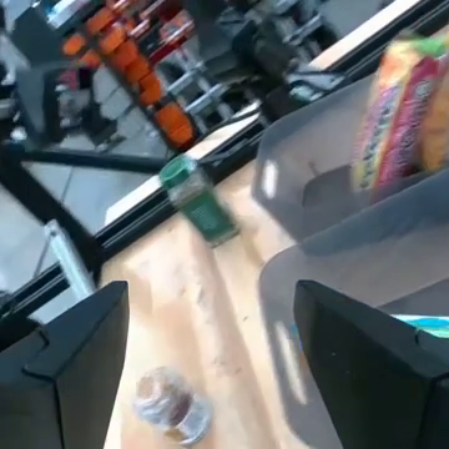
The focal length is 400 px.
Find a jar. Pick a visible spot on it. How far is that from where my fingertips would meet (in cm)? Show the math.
Where the fingertips would meet: pixel (210, 296), depth ≈ 10.9 cm
Jar: pixel (167, 404), depth ≈ 29.5 cm
Ahead = object depth − fingertip depth = 29.5 − 10.9 = 18.6 cm
Right of the fingertips ≈ -1.3 cm
Down from the fingertips ≈ 11.1 cm
Straight-line distance = √(ahead² + right² + down²) = √(18.6² + (-1.3)² + 11.1²) = 21.7 cm
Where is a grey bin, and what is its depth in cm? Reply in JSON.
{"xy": [367, 223], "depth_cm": 26.5}
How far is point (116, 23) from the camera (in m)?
2.293
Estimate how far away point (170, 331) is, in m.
0.431
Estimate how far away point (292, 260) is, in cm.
27.6
